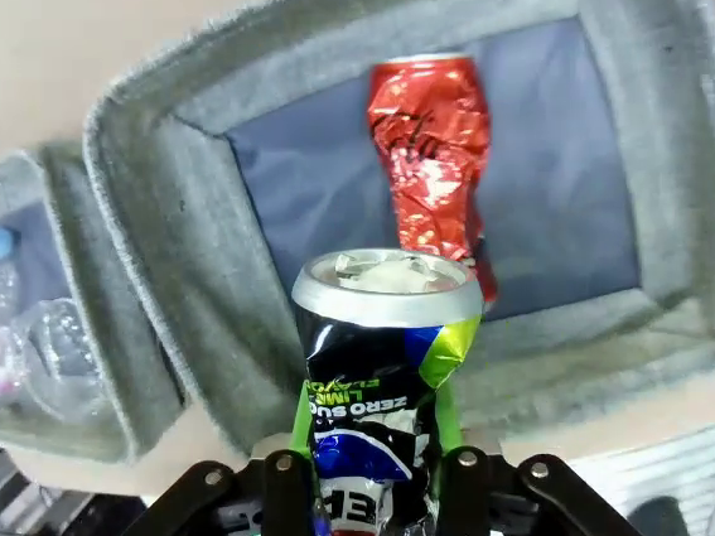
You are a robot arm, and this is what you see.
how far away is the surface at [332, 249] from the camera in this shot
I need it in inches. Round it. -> Approximately 10 in
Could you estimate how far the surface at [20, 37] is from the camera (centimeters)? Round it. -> Approximately 26 cm
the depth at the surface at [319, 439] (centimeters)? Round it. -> Approximately 11 cm
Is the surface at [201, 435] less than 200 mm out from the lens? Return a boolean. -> False
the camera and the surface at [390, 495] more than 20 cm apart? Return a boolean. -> False
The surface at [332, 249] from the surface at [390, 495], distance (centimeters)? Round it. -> Approximately 17 cm
